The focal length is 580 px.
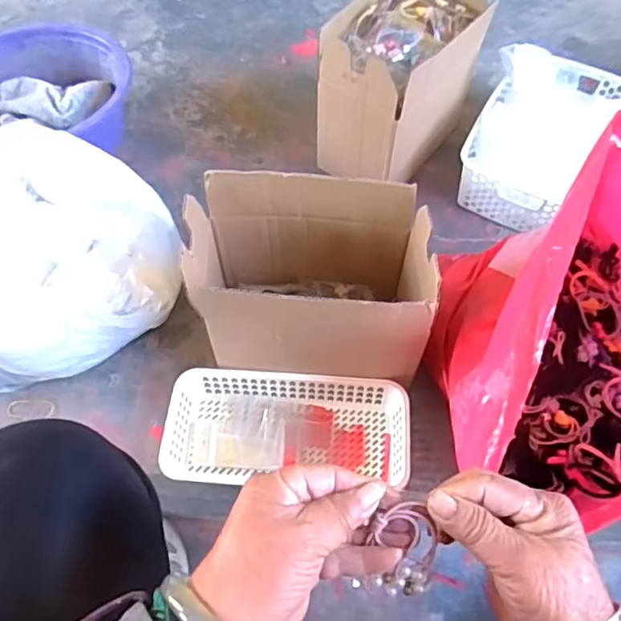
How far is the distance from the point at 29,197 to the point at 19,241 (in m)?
0.059

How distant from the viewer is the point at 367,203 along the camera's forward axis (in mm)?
613

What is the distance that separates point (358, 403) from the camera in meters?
0.687

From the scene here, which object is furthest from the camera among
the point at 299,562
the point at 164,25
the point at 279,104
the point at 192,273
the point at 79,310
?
the point at 164,25

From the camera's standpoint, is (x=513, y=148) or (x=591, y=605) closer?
(x=591, y=605)

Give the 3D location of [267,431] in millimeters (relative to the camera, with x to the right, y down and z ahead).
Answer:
(-50, 140, 672)

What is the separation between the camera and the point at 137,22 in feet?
3.682

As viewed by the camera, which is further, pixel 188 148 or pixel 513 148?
pixel 188 148

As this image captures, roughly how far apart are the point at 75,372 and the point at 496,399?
0.488 m

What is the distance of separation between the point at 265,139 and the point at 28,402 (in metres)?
0.538

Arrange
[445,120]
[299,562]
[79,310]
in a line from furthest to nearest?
1. [445,120]
2. [79,310]
3. [299,562]

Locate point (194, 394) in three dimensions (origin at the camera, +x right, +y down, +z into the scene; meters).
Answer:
(-0.136, 0.099, 0.680)

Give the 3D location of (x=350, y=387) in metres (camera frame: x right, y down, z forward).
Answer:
(0.047, 0.090, 0.679)

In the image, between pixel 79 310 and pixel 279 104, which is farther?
pixel 279 104

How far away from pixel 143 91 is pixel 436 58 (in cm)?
53.9

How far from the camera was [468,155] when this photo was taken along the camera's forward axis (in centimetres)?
80.6

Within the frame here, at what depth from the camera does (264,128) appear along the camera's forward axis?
3.186 feet

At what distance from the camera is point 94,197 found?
73.1 cm

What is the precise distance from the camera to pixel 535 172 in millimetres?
799

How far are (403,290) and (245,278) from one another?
201 millimetres

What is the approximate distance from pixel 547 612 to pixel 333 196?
433 millimetres

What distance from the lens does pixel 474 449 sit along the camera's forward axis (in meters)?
0.490

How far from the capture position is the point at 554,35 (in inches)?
44.10
